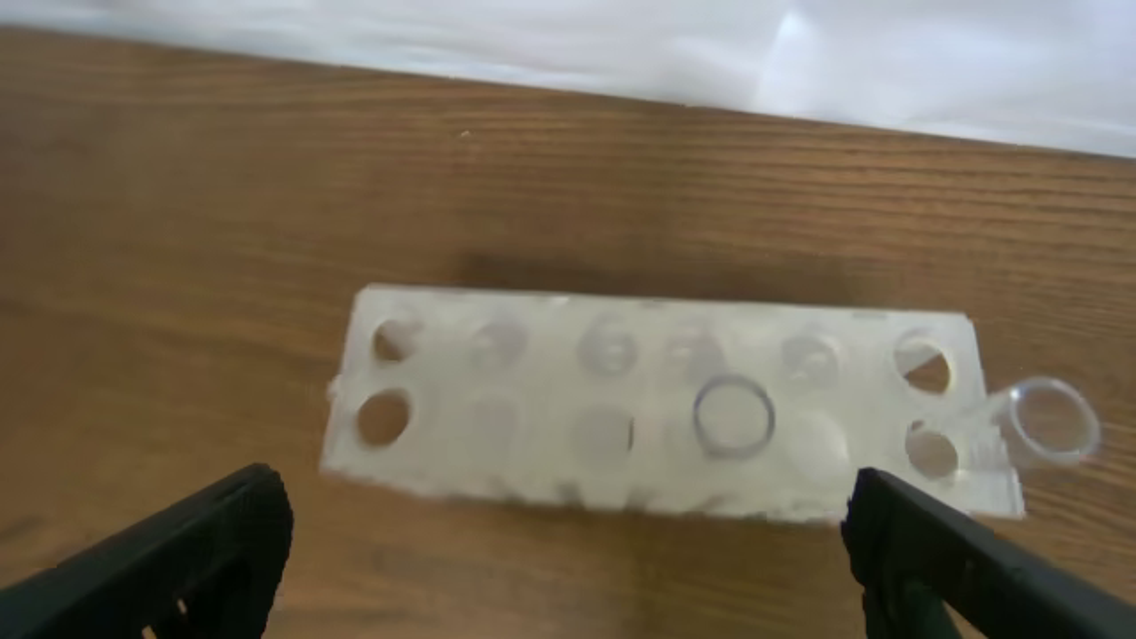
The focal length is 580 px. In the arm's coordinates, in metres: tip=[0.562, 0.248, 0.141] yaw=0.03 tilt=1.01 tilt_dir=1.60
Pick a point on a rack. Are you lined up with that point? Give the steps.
Rack: pixel (657, 426)
Where the gripper would land if lowered straight down: (594, 544)
Offset right in the image ≈ 0.020 m
Offset up in the image ≈ 0.027 m
Image right, in the arm's axes = (cos(yaw), sin(yaw)) = (cos(0.03), sin(0.03)) = (1.000, 0.030)
Image up, in the arm's axes = (-sin(yaw), cos(yaw)) = (-0.030, 1.000)
Move = offset right × image right + offset up × image up = 0.020 × (1.000, 0.030) + 0.027 × (-0.030, 1.000) = (0.019, 0.028) m
New position = tip + move = (0.562, 0.248) + (0.019, 0.028) = (0.581, 0.276) m
Distance to move = √(0.019² + 0.028²) = 0.034 m
Lined up (within 0.02 m)? 0.034 ≥ 0.02, so no
